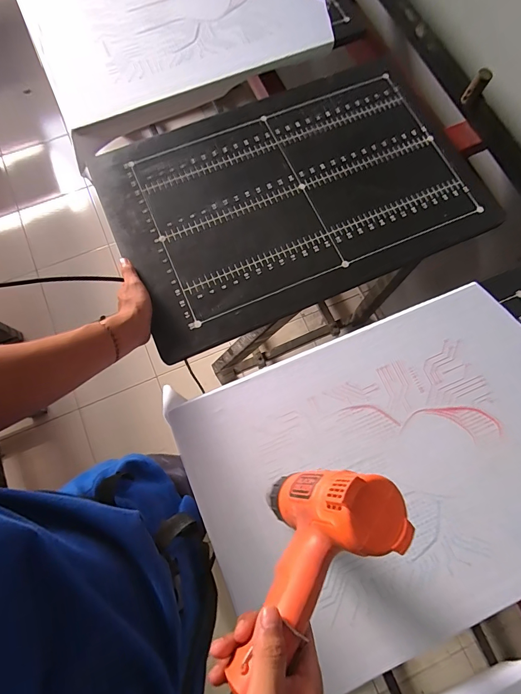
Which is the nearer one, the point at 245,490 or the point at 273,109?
the point at 245,490

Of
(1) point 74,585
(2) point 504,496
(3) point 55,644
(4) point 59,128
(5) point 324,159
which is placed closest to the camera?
(3) point 55,644

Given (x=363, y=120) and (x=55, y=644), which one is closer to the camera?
(x=55, y=644)

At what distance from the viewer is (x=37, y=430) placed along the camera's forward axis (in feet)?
4.54

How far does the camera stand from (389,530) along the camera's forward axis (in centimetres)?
28.3

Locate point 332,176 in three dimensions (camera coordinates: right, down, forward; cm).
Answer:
(12.5, -29.6, 63.2)

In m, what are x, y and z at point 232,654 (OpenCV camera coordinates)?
(-0.021, 0.232, 0.276)

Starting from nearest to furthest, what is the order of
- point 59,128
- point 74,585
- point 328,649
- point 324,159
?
point 74,585 < point 328,649 < point 324,159 < point 59,128

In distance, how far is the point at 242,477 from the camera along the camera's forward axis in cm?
50.1

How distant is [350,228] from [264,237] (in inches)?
5.59

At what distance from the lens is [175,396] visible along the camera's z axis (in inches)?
22.11

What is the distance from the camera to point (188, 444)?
50.5 centimetres

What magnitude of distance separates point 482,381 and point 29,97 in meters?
2.65

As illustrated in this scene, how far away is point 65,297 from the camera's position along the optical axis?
1.79 meters

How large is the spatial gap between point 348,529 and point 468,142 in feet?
2.39

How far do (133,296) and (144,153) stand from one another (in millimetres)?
284

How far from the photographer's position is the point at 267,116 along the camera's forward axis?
0.66 m

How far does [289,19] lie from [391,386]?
2.370 ft

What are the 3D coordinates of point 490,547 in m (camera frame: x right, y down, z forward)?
(0.306, 0.266, 0.485)

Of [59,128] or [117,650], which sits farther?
[59,128]

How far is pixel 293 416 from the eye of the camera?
1.701ft

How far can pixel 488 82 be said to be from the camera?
62.4 cm

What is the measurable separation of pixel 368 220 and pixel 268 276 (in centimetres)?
19.4
